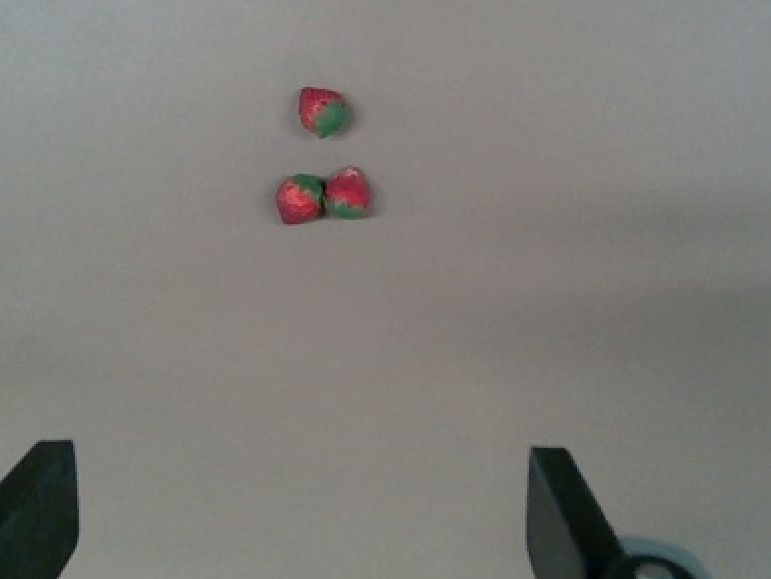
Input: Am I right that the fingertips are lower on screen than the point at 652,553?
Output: No
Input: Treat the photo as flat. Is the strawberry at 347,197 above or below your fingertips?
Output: Above
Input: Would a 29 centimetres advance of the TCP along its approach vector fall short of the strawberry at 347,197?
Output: Yes
